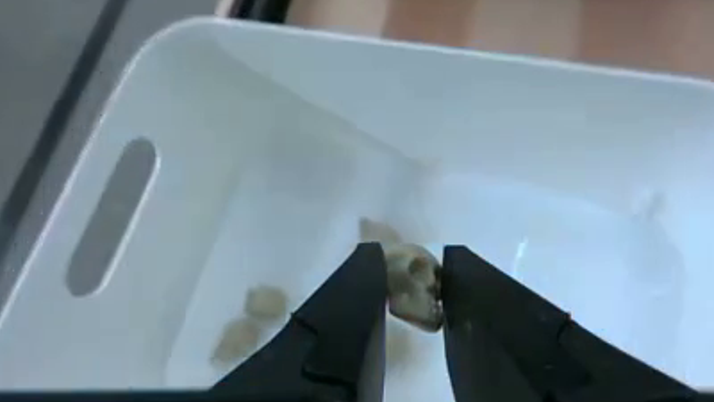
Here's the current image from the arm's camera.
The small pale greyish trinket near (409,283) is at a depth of 4.5 in.
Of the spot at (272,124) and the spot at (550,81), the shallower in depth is the spot at (550,81).
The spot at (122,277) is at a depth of 8.1 in.
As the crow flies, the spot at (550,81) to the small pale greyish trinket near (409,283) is 3.0 in.
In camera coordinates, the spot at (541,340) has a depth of 2.7 in.
